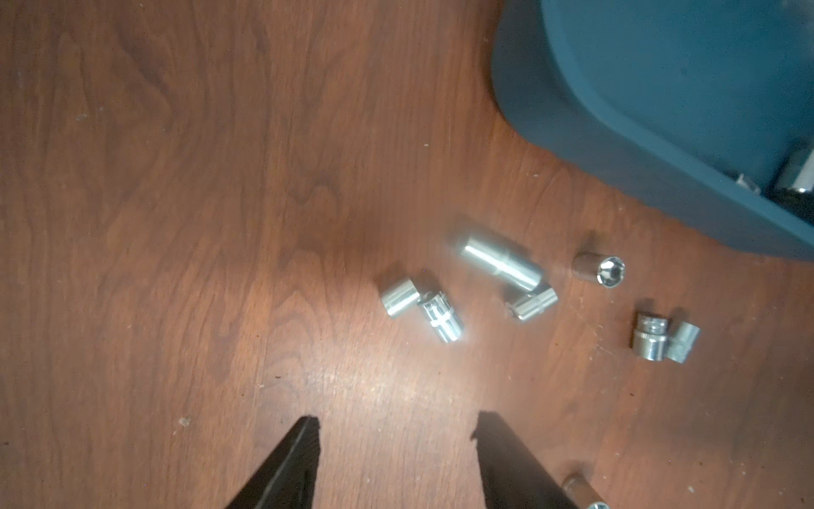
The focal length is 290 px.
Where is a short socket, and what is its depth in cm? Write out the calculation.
Position in the image: (442, 317)
Opposite edges: (429, 294), (455, 341)
Span in pixels = sqrt((455 - 429)^2 + (341 - 294)^2) = 54 px
Physical span: about 2.9 cm
Distance = focal length * physical span / span in pixels = 290 * 2.9 / 54 = 15.6 cm
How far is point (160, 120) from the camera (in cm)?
14.3
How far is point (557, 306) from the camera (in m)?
0.18
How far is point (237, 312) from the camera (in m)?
0.16
